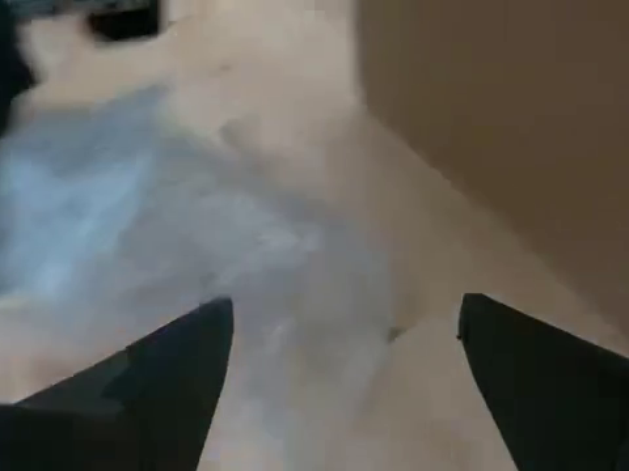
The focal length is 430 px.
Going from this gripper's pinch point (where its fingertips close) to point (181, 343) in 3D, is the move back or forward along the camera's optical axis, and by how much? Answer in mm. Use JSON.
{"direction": "back", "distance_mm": 34}

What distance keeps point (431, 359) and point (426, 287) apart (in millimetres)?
39

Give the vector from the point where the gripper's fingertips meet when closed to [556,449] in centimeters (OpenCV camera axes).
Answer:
(3.3, 1.8, -3.7)

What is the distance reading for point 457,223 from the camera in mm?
249

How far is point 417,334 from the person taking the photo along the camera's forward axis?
0.22 meters

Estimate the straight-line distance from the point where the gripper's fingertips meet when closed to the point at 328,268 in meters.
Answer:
0.14

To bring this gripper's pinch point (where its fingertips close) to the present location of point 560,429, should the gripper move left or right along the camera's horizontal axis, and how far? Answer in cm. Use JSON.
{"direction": "right", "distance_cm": 3.3}

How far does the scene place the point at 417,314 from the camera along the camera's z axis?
22.4cm

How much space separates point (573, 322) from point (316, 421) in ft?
0.45

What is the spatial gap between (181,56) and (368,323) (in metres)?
0.29

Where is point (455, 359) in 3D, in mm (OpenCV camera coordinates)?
(69, 61, 210)

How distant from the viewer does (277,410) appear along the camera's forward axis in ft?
0.69

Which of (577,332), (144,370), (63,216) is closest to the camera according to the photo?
(144,370)

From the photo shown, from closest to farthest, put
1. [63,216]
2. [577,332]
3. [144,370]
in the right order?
[144,370], [577,332], [63,216]

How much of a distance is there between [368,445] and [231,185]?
18.0cm

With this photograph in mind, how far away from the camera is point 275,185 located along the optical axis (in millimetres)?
282

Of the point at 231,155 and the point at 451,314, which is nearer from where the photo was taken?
the point at 451,314

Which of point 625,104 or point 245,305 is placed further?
point 245,305

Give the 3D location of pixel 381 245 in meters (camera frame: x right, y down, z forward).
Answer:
(0.039, 0.006, 0.248)

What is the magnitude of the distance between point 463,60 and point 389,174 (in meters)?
0.10

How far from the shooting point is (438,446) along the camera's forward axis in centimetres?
19.1

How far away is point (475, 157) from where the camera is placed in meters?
0.22

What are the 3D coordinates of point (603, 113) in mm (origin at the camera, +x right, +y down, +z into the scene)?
(95, -40, 141)

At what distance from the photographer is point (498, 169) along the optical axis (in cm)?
20.5

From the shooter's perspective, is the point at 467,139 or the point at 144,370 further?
the point at 467,139

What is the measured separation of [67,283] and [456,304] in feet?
0.77

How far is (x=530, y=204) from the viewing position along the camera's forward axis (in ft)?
0.66
